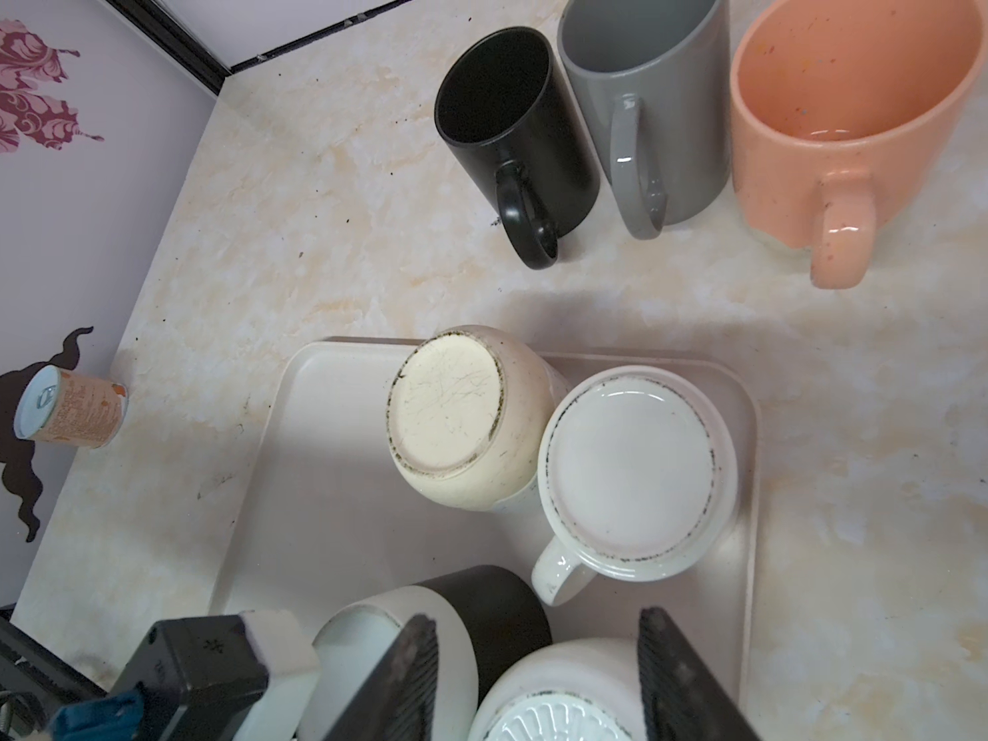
With +z pointing forward from the camera, does the larger black mug at pixel (542, 156) have the lesser z coordinate compared with the white mug at pixel (640, 470)?
=> no
Supposing the image were spun a quarter turn four times, would the orange mug at pixel (853, 76) lie to the right or left of the white mug at pixel (640, 470)?
=> right
A mislabeled point sits on the white mug at pixel (640, 470) although it was supposed to mark the orange mug at pixel (853, 76). Is the mistake an offset to the right or left?
=> left
